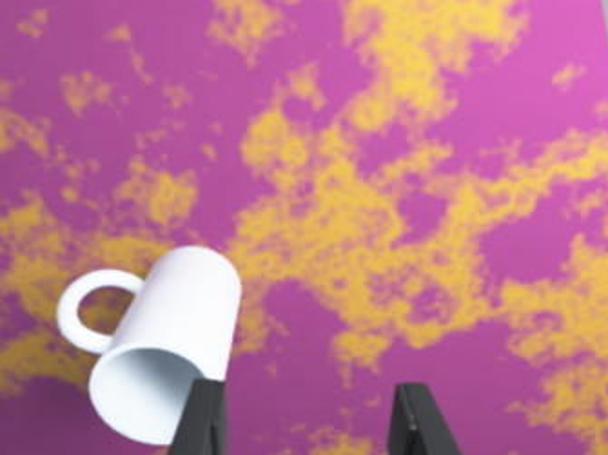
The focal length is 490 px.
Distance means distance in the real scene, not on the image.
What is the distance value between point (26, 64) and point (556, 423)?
0.460 meters

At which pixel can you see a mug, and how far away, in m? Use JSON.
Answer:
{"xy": [166, 318], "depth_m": 0.253}

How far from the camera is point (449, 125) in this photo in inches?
12.21

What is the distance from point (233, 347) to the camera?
0.369 meters

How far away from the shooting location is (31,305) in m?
0.352

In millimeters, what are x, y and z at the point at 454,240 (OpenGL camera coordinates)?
(101, -9, -339)

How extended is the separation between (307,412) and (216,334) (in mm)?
162

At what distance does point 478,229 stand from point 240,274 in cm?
16.4

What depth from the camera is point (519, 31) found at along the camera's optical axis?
0.291 m

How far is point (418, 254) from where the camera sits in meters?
0.343

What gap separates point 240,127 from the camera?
30.7cm

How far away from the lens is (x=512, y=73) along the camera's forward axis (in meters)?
0.300

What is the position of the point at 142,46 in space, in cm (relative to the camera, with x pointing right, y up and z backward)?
(-9.5, 10.6, -28.8)

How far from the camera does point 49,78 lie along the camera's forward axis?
0.961 ft
